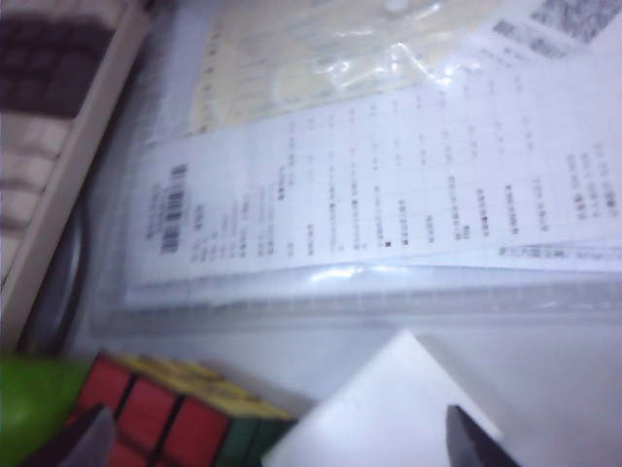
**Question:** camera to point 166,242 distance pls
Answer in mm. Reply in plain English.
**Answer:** It's about 223 millimetres away.

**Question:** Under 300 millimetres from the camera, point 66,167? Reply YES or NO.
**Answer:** YES

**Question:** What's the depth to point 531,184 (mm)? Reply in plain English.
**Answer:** Maybe 176 millimetres.

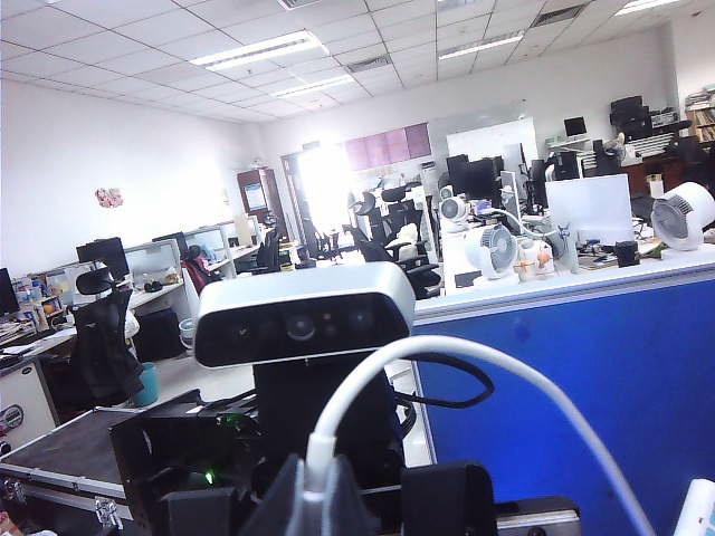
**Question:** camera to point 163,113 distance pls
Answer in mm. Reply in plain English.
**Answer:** It's about 5572 millimetres away.

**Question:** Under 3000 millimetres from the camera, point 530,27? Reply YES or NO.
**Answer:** NO

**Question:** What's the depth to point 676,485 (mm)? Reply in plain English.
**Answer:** Maybe 595 millimetres.

